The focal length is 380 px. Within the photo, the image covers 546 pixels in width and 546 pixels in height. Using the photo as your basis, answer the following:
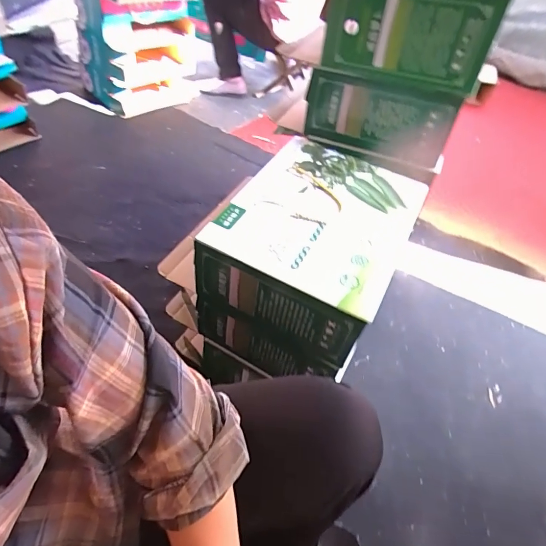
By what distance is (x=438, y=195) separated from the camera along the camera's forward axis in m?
1.407

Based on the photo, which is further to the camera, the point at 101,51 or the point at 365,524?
the point at 101,51

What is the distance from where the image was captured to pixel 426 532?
0.734m

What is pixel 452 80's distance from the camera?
0.647 m

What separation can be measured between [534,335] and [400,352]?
417mm

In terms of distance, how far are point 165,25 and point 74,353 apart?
1.624 metres

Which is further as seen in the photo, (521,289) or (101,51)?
(101,51)

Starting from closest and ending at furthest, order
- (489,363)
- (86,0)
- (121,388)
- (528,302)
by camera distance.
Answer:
(121,388)
(489,363)
(528,302)
(86,0)

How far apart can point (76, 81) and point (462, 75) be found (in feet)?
5.676

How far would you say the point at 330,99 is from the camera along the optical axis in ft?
2.448

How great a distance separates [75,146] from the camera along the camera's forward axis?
4.546 feet

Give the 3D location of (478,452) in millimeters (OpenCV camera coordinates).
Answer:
(428, 374, 852)

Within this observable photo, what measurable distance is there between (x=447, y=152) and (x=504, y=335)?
785mm

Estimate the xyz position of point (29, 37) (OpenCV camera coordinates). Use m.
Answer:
(-1.239, -1.202, 1.807)

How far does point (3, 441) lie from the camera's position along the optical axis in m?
0.217

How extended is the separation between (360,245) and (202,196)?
80.5 cm

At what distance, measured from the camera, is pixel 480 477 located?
2.679ft

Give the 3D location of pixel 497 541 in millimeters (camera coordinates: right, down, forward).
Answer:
(400, 479, 741)

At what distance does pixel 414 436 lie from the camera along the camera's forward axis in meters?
0.848

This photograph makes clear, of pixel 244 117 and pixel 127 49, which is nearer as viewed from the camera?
pixel 127 49

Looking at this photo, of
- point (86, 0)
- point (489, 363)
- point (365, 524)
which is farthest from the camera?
point (86, 0)

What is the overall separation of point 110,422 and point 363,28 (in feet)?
2.333

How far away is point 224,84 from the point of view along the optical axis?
175.5cm
